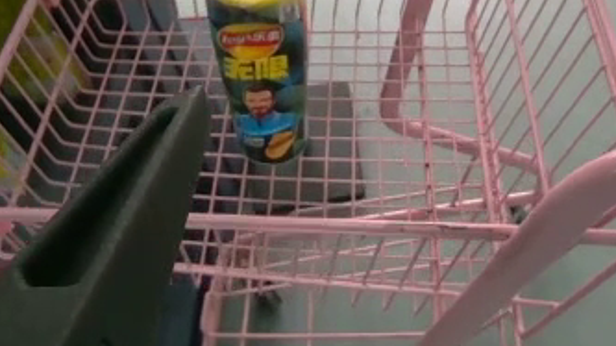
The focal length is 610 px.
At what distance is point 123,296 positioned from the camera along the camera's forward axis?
0.090 meters

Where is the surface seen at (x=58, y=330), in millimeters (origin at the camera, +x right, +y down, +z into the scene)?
(-28, 18, 75)

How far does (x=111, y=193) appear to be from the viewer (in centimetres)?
9.9

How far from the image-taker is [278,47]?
1.399ft

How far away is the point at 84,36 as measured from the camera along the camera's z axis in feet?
2.087

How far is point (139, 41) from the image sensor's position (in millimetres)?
674

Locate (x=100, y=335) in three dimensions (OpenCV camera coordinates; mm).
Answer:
(-26, 21, 84)

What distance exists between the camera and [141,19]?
0.668m

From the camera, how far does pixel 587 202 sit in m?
0.245

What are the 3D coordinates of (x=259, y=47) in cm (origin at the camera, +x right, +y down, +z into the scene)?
(-3.3, -8.7, 42.4)

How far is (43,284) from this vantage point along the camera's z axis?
3.46 inches

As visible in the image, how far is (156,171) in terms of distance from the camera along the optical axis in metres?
0.100
